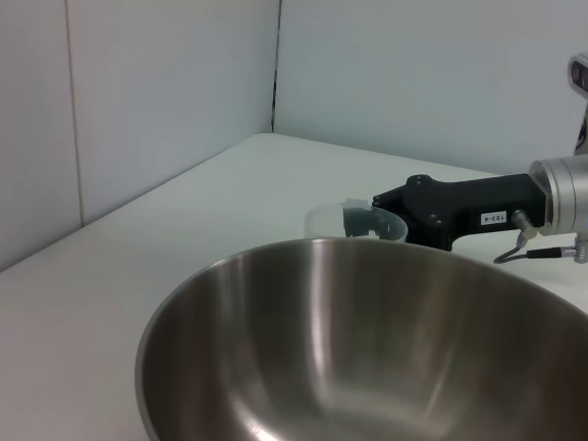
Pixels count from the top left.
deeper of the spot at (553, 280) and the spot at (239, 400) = spot at (553, 280)
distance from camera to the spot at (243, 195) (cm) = 65.8
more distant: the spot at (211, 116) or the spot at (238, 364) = spot at (211, 116)
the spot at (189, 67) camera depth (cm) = 66.1
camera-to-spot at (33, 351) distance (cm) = 39.6
